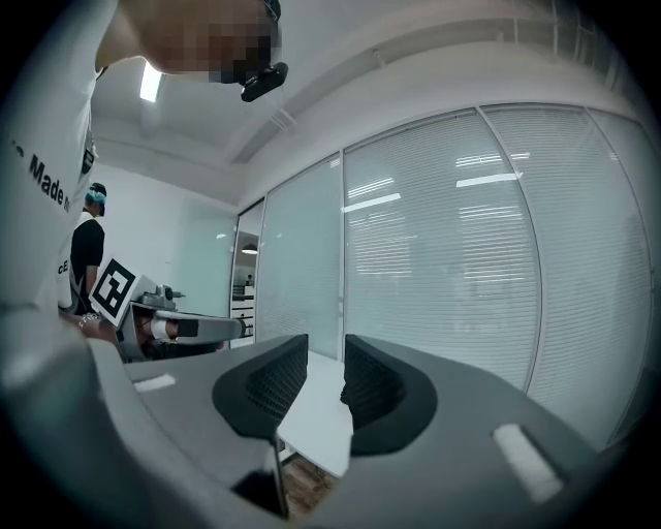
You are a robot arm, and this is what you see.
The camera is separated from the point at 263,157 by 2.15 m.
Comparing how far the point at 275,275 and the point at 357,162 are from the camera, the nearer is the point at 357,162.
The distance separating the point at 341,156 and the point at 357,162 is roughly 0.19 m.
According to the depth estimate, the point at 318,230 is 1.26 m from the camera.
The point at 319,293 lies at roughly 1.17 m from the camera.
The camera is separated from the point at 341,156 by 1.21 m.
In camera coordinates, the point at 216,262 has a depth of 2.16 m.
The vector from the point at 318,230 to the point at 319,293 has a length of 0.51 m.
